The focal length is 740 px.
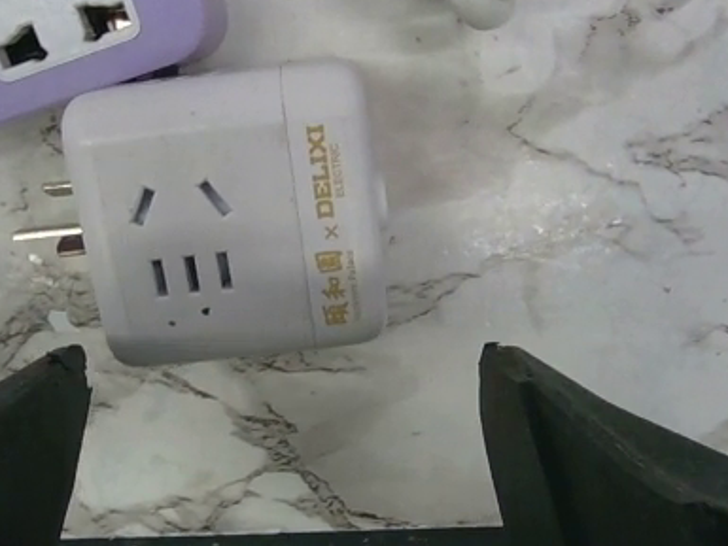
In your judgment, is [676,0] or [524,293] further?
[524,293]

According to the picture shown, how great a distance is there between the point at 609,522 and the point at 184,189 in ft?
0.313

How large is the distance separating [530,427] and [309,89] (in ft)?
0.240

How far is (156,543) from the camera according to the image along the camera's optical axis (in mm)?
230

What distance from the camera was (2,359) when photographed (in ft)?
0.678

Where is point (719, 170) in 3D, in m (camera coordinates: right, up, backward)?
(0.093, 0.027, -0.201)

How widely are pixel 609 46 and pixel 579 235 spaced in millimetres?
49

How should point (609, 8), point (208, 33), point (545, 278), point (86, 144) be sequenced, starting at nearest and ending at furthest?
point (86, 144), point (208, 33), point (609, 8), point (545, 278)

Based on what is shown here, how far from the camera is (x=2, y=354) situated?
0.206m

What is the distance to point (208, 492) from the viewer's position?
223 mm

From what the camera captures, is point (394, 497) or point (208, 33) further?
point (394, 497)

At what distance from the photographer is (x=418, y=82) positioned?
0.621ft

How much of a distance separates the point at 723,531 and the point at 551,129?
13.9 cm

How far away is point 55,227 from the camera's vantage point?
0.196 metres

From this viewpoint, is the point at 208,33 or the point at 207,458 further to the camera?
the point at 207,458

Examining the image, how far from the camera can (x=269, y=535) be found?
0.231 meters

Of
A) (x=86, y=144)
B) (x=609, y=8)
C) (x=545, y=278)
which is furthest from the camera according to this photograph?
(x=545, y=278)

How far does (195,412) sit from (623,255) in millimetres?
128

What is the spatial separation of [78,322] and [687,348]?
173 millimetres

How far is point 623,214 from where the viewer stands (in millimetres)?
203

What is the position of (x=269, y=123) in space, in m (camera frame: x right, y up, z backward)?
(-0.018, 0.029, -0.141)

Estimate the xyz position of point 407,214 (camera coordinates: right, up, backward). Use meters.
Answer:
(0.011, 0.016, -0.200)

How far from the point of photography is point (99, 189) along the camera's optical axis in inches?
5.67
